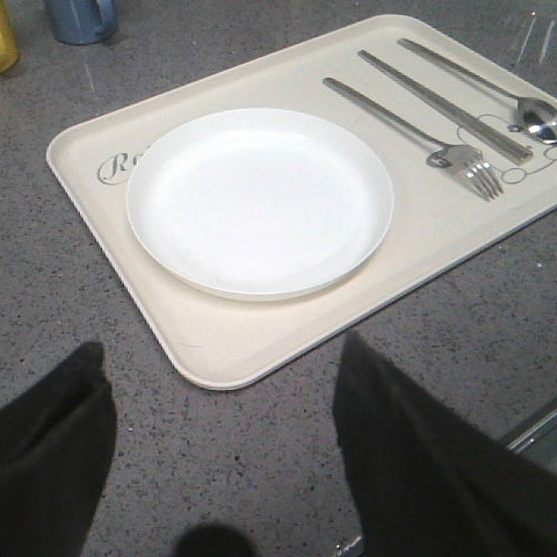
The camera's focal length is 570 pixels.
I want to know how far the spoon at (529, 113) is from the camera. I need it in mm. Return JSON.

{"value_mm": 455}

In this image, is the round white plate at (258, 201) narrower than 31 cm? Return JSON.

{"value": true}

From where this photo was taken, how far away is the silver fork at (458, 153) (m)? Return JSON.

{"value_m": 0.429}

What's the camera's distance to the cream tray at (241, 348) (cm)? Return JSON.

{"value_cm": 33.1}

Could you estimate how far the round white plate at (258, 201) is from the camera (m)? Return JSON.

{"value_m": 0.407}

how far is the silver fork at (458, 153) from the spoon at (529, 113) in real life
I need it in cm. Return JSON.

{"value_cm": 8.0}

